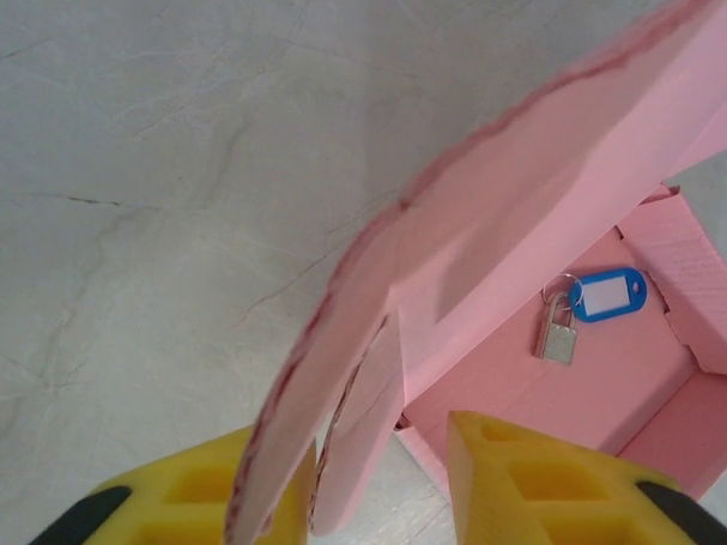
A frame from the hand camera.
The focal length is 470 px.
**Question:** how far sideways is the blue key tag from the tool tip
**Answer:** 0.113 m to the right

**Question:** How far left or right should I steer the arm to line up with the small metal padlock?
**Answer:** 0.085 m to the right

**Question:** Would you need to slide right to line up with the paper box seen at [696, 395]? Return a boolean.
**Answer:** true

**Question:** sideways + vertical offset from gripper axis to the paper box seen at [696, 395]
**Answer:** 0.158 m to the right / 0.090 m down

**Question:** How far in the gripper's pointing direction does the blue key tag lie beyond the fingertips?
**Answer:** about 0.128 m

